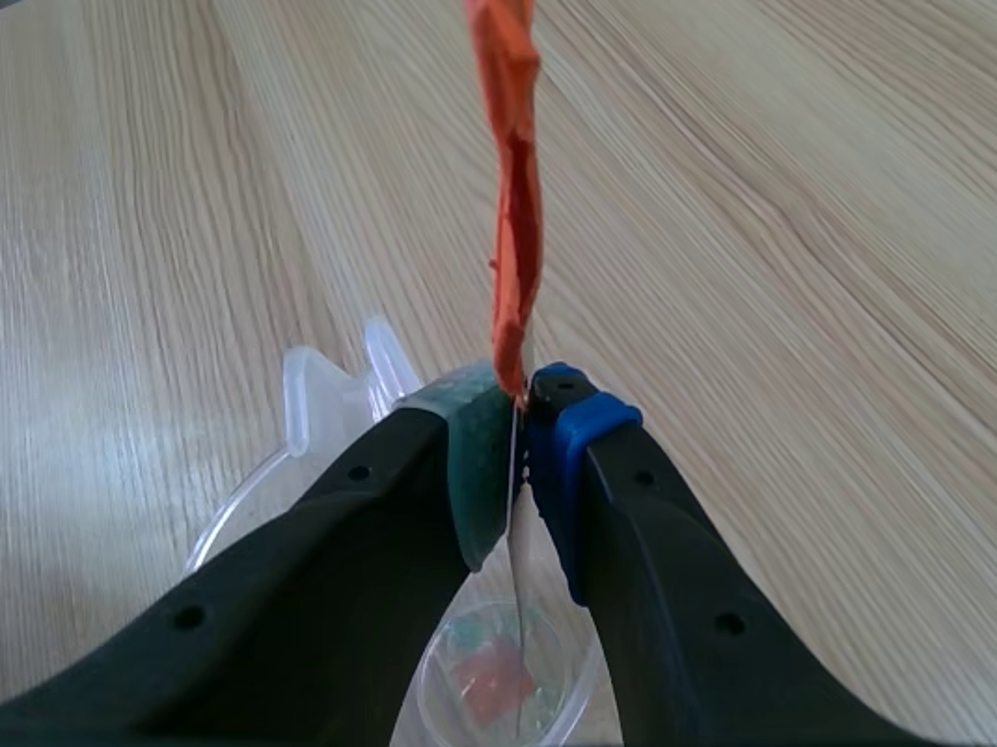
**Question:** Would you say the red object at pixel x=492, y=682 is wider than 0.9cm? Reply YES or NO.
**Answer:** YES

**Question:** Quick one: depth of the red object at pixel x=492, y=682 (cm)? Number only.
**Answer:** 21.9

